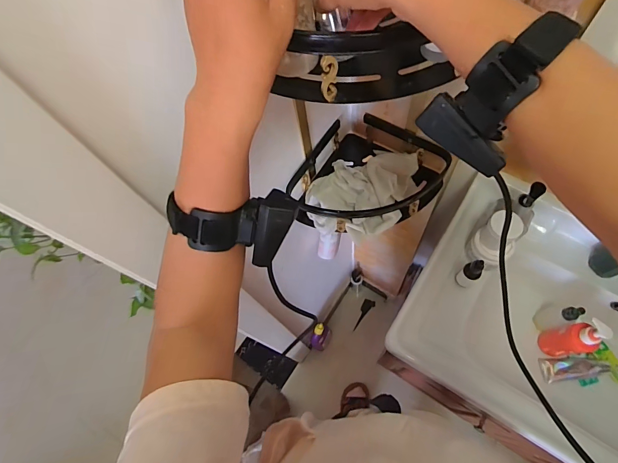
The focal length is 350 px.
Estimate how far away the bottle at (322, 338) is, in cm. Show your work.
Opposite edges: (323, 323), (312, 349)
Actual span ≈ 11.5 cm
Apparent span = sqrt((323 - 312)^2 + (349 - 323)^2) = 28 px
Distance = focal length * actual span / apparent span = 350 * 11.5 / 28 = 143.8 cm
